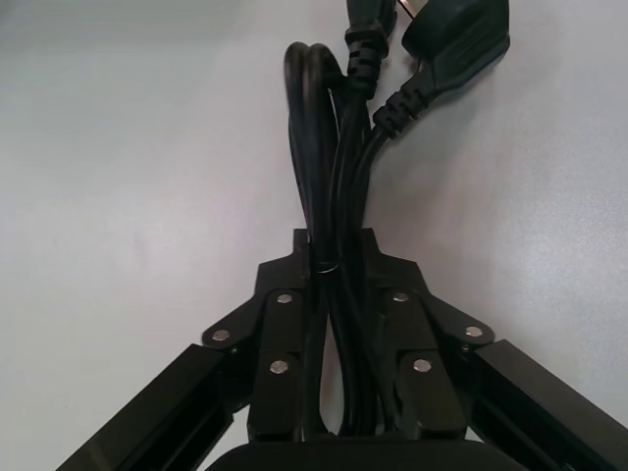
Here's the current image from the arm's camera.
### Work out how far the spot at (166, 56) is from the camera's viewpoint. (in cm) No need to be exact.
22

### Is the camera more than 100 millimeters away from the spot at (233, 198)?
Yes.

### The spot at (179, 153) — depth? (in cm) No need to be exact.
22

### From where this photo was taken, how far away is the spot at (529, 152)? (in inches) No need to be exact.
7

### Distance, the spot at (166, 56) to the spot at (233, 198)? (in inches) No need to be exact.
3

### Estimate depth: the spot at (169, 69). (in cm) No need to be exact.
22

